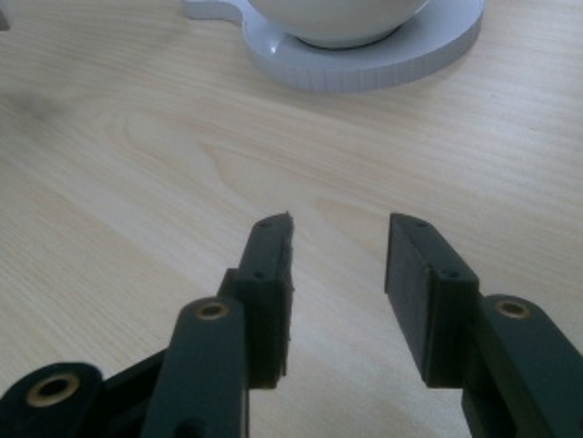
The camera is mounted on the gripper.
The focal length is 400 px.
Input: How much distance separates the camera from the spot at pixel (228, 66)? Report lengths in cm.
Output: 28.3 cm
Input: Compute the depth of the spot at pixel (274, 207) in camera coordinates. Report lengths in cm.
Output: 19.4 cm
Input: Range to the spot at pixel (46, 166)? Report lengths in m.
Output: 0.251 m
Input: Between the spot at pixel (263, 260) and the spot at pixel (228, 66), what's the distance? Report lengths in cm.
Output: 23.6 cm
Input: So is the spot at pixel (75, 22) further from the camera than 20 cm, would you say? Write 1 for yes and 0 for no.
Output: 1
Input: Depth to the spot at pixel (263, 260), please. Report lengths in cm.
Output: 8.1 cm
